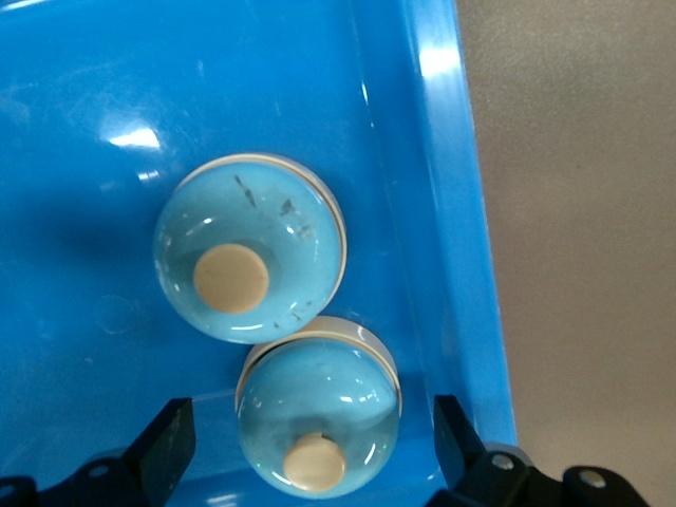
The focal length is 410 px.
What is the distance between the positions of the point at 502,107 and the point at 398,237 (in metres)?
0.057

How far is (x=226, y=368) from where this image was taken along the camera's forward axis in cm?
16.4

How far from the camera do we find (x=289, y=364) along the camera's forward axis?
13.5 cm

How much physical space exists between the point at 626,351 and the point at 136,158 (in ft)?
0.662

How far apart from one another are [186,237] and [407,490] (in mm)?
138

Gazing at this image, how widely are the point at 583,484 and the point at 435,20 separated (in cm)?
11.7

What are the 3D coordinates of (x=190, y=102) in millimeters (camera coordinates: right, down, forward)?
(-50, -51, 136)

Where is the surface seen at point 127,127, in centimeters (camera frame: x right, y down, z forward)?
(-7.3, -4.4, 13.8)

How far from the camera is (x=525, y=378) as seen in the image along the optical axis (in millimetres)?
167

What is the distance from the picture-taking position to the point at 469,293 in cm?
12.2

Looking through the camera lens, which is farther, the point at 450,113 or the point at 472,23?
the point at 472,23

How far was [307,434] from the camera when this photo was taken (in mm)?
128

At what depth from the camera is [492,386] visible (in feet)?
0.430

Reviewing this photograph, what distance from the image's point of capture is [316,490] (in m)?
0.128

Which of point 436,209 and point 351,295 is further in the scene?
point 351,295

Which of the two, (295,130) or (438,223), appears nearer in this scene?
(438,223)

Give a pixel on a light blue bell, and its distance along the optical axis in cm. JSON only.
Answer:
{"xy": [316, 401], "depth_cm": 12.8}

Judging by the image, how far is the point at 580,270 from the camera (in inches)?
6.11
